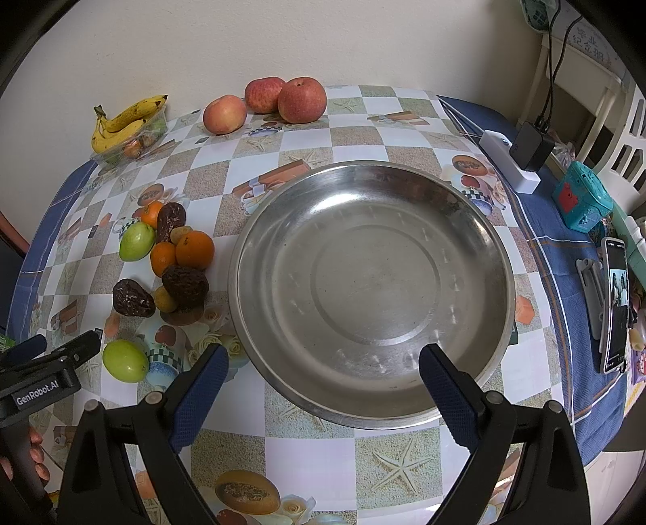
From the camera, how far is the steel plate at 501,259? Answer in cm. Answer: approximately 17.3 centimetres
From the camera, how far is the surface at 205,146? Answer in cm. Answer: approximately 31.5 centimetres
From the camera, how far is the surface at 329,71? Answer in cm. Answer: approximately 36.2 centimetres
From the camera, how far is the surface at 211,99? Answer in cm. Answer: approximately 39.1 centimetres
